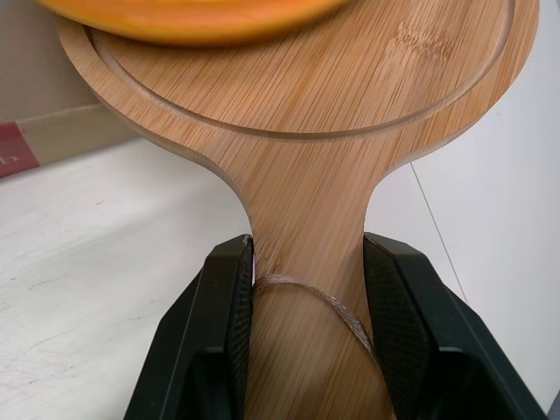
What distance separates the surface at (x=23, y=310) from the camera? Reply in plain English.
The camera is 6.2 inches from the surface at (x=23, y=310).
Give an estimate of the distance between the surface at (x=475, y=86) and the surface at (x=377, y=132). Reply in plain English.
Looks like 1.7 inches.
which of the surface at (x=325, y=310) and the surface at (x=475, y=86) does the camera see from farther away
Reply in plain English.
It would be the surface at (x=475, y=86).
How far away from the viewer does the surface at (x=329, y=248) sit? Reply in plain English.
Roughly 3.7 inches from the viewpoint.
Estimate depth: the surface at (x=461, y=87). Reply in plain English.
It's roughly 4.7 inches from the lens.
Check whether the surface at (x=377, y=132) lies at a greater depth than the surface at (x=32, y=339).
No
The surface at (x=32, y=339) from the surface at (x=23, y=310), distance? Reply in plain English.
The distance is about 0.6 inches.
